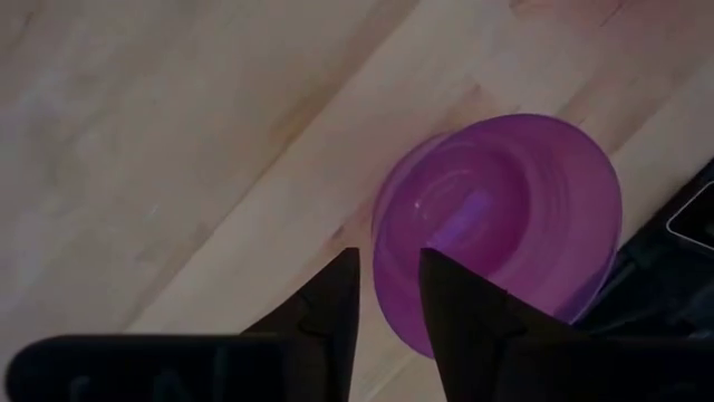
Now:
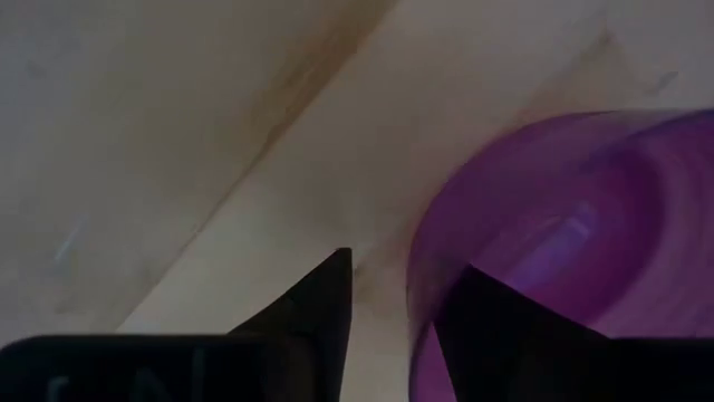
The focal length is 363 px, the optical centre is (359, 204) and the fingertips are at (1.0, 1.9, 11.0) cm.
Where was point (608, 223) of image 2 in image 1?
[495, 198]
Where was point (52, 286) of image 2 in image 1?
[137, 239]
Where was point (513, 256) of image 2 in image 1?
[438, 221]
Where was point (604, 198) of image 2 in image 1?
[488, 181]
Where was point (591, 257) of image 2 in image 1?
[486, 222]
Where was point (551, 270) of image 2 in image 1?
[463, 231]
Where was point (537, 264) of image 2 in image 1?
[454, 227]
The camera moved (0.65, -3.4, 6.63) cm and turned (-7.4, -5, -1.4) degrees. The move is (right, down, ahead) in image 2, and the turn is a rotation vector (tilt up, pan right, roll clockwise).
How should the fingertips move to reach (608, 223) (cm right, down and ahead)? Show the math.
Same point in image 1: (495, 198)
Lens distortion: small
Corrected for the turn = (495, 198) rotated by (7.4, 5, 1.4) degrees = (535, 153)
Shift in x = 535 − 608 = -73 px
Pixels from centre = 535 − 359 = 176 px
Depth = (focal length × move right − pixels from centre × move ahead) ÷ shift = (363 × 0.65 − 176 × 6.63) ÷ (-73) = (235.95 − 1166.88) ÷ (-73) = -930.93 ÷ (-73) = 12.8 cm
Right of the camera = (x − centre x) × depth ÷ focal length = (608 − 359) × 12.8 ÷ 363 = 8.8 cm
Down from the camera = (y − centre y) × depth ÷ focal length = (223 − 204) × 12.8 ÷ 363 = 0.7 cm
Offset = (right, down, depth) − fingertips = (8.8, 0.7, 12.8) − (1.0, 1.9, 11.0) = (7.8, -1.2, 1.8) cm
Between the fingers? no
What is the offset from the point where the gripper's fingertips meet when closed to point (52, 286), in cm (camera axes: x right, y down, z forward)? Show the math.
Same point in image 1: (137, 239)
Lens distortion: small
Corrected for the turn = (137, 239) rotated by (7.4, 5, 1.4) degrees = (179, 187)
Shift in x = 179 − 52 = 127 px
Pixels from centre = 179 − 359 = -180 px
Depth = (focal length × move right − pixels from centre × move ahead) ÷ shift = (363 × 0.65 − (-180) × 6.63) ÷ 127 = (235.95 − (-1193.4)) ÷ 127 = 1429.35 ÷ 127 = 11.3 cm
Right of the camera ≈ -9.7 cm
Down from the camera ≈ 2.6 cm
Offset = (right, down, depth) − fingertips = (-9.7, 2.6, 11.3) − (1.0, 1.9, 11.0) = (-10.7, 0.7, 0.3) cm
Between the fingers? no
